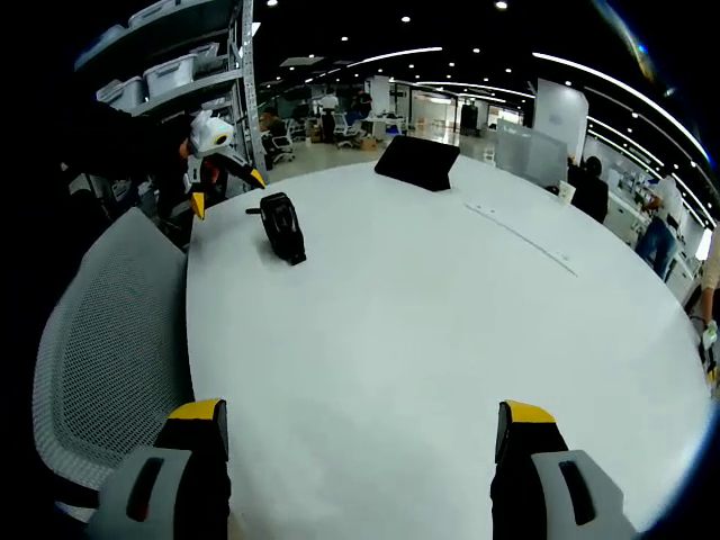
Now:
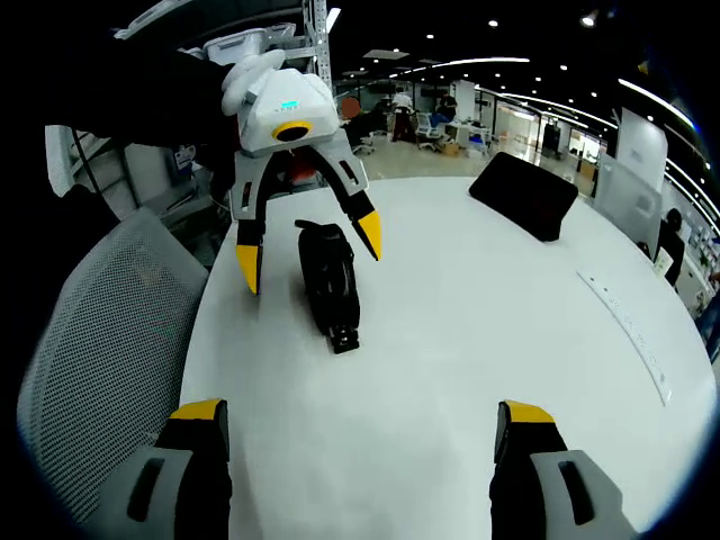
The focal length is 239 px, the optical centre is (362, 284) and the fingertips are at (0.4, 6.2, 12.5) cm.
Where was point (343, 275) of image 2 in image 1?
[291, 215]
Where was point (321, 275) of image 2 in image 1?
[277, 213]
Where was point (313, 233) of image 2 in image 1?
[270, 197]
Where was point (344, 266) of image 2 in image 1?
[292, 210]
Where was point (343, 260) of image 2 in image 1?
[289, 207]
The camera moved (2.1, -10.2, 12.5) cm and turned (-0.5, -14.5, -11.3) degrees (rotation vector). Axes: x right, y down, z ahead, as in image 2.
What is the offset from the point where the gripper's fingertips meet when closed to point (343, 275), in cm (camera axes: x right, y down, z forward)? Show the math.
Same point in image 1: (291, 215)
Lens distortion: too large to triangulate
Depth ≈ 20.4 cm
Right of the camera = (x - centre x) · depth / focal length = (343 - 362) · 20.4 / 239 = -1.6 cm
Down from the camera = (y - centre y) · depth / focal length = (275 - 284) · 20.4 / 239 = -0.8 cm
Offset = (right, down, depth) - fingertips = (-1.6, -0.8, 20.4) - (0.4, 6.2, 12.5) = (-2.0, -7.0, 7.9) cm
Between the fingers? no
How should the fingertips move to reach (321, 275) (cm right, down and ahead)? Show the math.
Same point in image 1: (277, 213)
Lens distortion: too large to triangulate
Depth ≈ 20.5 cm
Right of the camera ≈ -3.6 cm
Down from the camera ≈ -0.9 cm
Offset = (right, down, depth) - fingertips = (-3.6, -0.9, 20.5) - (0.4, 6.2, 12.5) = (-4.0, -7.1, 8.0) cm
Between the fingers? no
